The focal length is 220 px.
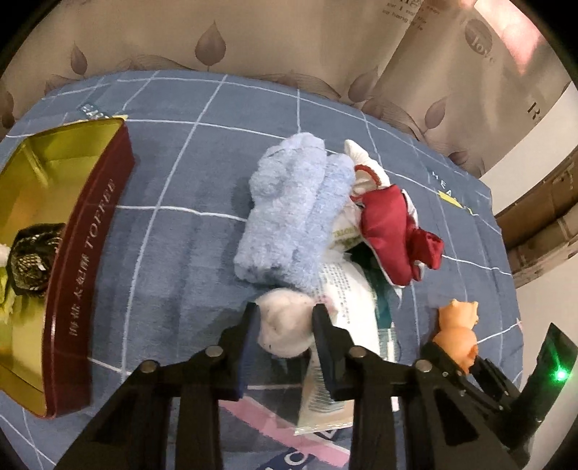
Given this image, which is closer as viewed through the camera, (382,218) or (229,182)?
(382,218)

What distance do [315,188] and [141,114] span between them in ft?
0.809

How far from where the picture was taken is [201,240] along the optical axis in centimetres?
15.9

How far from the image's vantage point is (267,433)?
11.0 cm

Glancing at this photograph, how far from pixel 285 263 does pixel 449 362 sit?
170 millimetres

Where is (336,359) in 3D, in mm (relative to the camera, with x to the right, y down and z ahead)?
(19, 41, 74)

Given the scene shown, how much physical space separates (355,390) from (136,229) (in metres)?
0.176

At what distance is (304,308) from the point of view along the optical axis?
0.121 meters

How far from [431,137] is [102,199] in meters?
0.582

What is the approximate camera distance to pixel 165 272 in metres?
0.140

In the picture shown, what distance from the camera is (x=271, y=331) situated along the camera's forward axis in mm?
119

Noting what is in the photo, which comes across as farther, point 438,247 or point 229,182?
point 229,182

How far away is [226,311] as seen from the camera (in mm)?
144

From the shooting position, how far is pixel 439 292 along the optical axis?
0.214 metres

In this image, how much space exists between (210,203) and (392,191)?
5.54 inches

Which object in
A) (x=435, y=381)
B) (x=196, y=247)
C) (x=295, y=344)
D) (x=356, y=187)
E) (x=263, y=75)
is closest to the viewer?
(x=435, y=381)

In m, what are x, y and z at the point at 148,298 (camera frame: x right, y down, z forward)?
(-0.093, 0.033, 0.129)

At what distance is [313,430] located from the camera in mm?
103

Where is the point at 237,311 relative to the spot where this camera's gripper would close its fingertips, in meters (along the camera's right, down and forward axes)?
(-0.032, 0.008, 0.016)

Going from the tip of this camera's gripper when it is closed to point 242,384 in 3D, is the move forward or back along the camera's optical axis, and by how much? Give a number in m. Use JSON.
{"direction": "back", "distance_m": 0.064}

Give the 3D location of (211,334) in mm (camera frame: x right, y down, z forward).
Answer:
(-48, 56, 134)

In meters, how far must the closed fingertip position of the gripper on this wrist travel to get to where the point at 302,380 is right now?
0.059

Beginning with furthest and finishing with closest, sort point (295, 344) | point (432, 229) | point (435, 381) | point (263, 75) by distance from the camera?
point (263, 75), point (432, 229), point (295, 344), point (435, 381)

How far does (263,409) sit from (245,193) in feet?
0.563

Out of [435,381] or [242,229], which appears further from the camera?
[242,229]

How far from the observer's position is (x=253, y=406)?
118 mm

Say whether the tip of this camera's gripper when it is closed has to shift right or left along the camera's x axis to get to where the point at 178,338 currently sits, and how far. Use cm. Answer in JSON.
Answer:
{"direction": "left", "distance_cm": 6.9}
